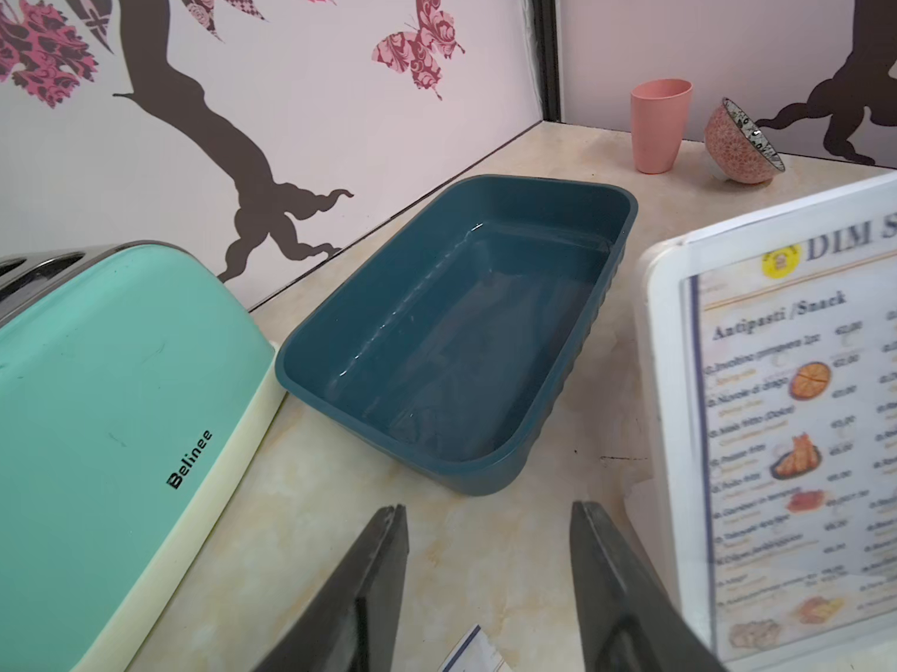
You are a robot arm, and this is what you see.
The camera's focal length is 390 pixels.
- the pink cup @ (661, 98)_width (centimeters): 7.3
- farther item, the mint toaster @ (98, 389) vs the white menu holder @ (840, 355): mint toaster
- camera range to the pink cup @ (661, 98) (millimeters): 512
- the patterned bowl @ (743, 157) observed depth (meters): 0.469
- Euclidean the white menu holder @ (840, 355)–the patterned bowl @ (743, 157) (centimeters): 42.0
